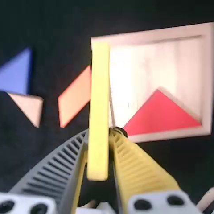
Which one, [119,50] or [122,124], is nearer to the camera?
[119,50]

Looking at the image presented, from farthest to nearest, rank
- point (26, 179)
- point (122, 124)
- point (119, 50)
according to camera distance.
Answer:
1. point (122, 124)
2. point (119, 50)
3. point (26, 179)

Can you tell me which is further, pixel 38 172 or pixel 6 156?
pixel 6 156

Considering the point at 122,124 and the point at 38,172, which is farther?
the point at 122,124

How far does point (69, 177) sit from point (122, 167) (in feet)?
0.080

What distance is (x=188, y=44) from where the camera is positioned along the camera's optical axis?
0.680 feet

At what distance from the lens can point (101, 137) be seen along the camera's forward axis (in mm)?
101

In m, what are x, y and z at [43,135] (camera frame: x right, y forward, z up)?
(-0.075, 0.239, -0.034)

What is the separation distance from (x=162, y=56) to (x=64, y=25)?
10.5 centimetres

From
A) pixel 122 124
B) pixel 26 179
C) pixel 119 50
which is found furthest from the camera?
pixel 122 124

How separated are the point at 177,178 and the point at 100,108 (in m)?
0.209

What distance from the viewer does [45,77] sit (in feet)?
0.714

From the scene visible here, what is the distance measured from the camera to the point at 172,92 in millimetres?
223

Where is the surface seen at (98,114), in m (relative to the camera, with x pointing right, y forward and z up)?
(-0.004, 0.102, -0.004)

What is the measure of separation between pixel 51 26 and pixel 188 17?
13.7 centimetres

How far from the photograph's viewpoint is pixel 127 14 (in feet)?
0.659

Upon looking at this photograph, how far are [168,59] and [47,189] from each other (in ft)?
0.581

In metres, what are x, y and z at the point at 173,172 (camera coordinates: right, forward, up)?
(0.084, 0.261, -0.084)

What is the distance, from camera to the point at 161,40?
0.674 feet

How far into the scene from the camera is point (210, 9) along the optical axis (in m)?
0.200

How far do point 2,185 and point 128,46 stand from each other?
234mm

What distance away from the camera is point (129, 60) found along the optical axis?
21.2 cm

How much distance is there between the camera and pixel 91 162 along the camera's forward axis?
9.9 cm
